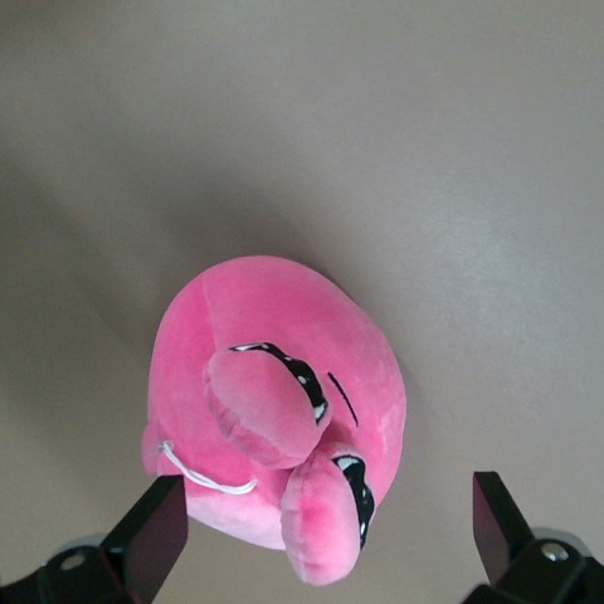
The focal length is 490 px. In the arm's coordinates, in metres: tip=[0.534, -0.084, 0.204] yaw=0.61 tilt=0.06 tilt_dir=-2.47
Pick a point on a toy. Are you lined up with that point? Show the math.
Toy: at (278, 399)
Where the gripper would land: (349, 399)
Offset right in the image ≈ -0.022 m
Offset up in the image ≈ 0.020 m
Image right, in the arm's axes = (cos(yaw), sin(yaw)) = (cos(0.61), sin(0.61)) = (0.820, 0.573)
Image up, in the arm's axes = (-sin(yaw), cos(yaw)) = (-0.573, 0.820)
Move = offset right × image right + offset up × image up = -0.022 × (0.820, 0.573) + 0.020 × (-0.573, 0.820) = (-0.029, 0.004) m
Target = tip + move = (0.534, -0.084) + (-0.029, 0.004) = (0.505, -0.080) m
Length of the move = √((-0.029)² + 0.004²) = 0.029 m
Lined up (within 0.02 m)? 0.029 ≥ 0.02, so no
